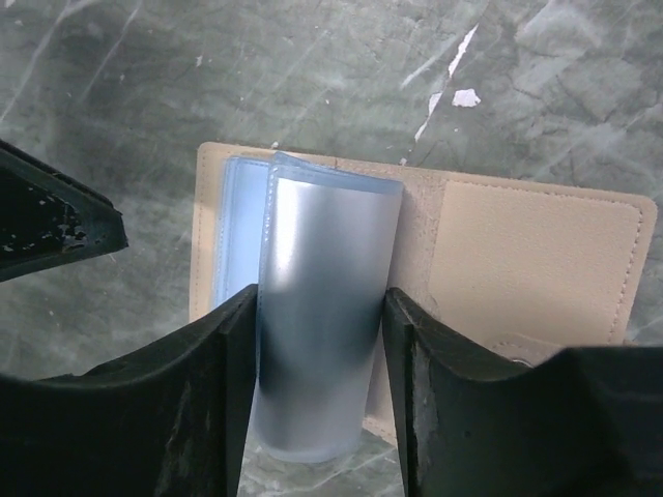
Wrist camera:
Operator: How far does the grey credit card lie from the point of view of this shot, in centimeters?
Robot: roughly 11.6 cm
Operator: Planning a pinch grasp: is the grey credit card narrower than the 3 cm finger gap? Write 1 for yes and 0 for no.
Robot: 0
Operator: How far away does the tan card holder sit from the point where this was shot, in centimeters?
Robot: roughly 14.3 cm
